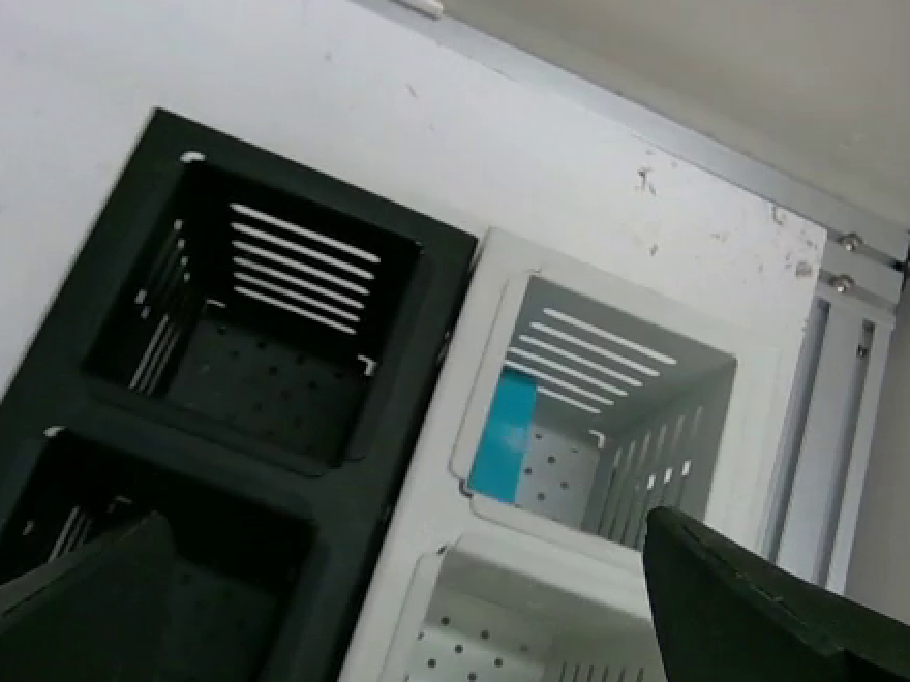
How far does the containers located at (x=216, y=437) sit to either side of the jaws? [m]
0.055 m to the left
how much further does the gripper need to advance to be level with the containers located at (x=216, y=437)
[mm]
60 mm
